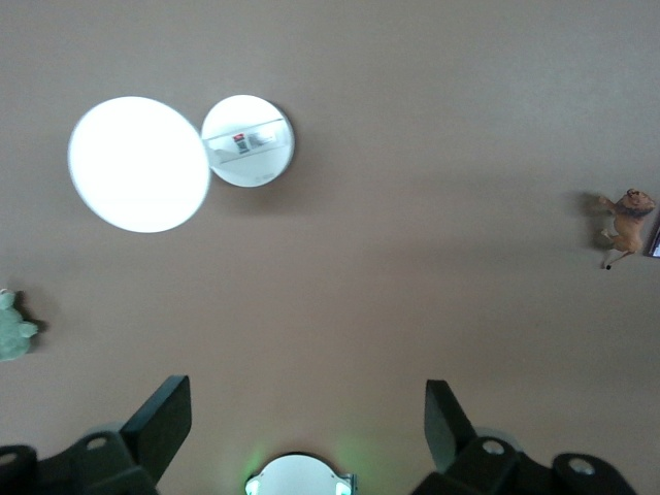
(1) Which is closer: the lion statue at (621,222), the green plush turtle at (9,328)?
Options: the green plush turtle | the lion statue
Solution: the lion statue
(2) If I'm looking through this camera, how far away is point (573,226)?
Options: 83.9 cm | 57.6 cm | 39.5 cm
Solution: 57.6 cm
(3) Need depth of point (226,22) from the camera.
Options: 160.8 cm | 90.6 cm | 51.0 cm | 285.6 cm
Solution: 51.0 cm
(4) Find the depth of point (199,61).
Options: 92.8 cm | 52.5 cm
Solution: 52.5 cm
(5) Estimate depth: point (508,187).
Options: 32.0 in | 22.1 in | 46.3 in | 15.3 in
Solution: 22.1 in
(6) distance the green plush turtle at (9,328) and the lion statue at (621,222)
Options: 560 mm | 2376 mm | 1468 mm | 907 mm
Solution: 907 mm
